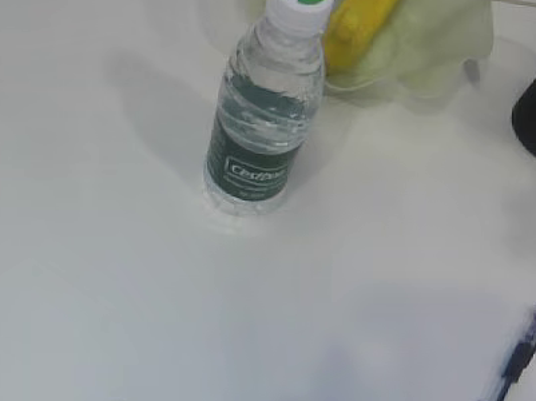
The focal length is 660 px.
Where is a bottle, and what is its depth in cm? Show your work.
Location: (270, 92)
Edges: (223, 82), (319, 106)
Span in the image = sqrt((319 - 223)^2 + (106 - 82)^2) = 99 px
Real span: about 5.7 cm
Depth = focal length * real span / span in the image = 660 * 5.7 / 99 = 38.0 cm
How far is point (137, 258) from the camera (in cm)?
42.8
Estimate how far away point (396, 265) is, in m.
0.472
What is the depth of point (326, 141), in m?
0.504
